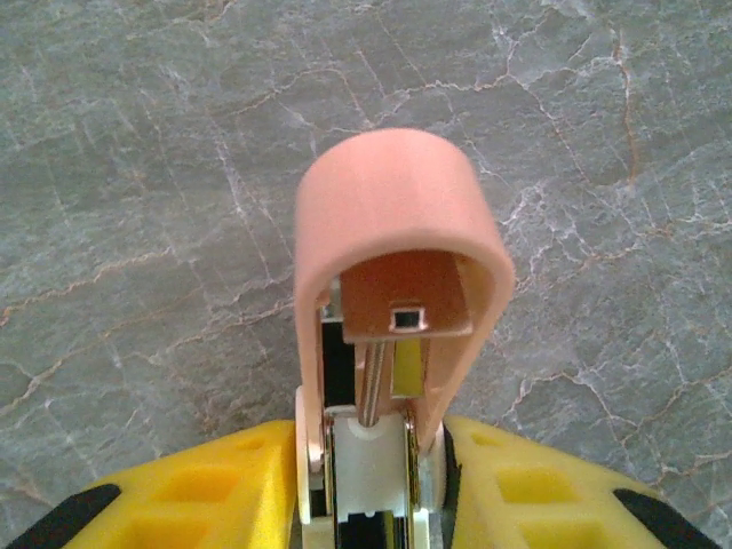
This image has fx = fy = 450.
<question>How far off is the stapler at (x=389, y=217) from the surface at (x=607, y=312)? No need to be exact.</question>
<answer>0.10 meters</answer>
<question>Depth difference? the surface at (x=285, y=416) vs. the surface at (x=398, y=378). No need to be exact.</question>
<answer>0.03 meters</answer>
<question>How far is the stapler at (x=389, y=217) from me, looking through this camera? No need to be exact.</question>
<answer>0.04 meters</answer>
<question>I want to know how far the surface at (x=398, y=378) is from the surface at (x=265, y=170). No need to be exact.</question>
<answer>0.06 meters</answer>
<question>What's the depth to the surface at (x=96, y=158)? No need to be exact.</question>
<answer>0.10 meters</answer>
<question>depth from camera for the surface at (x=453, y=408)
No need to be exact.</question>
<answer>0.11 meters</answer>
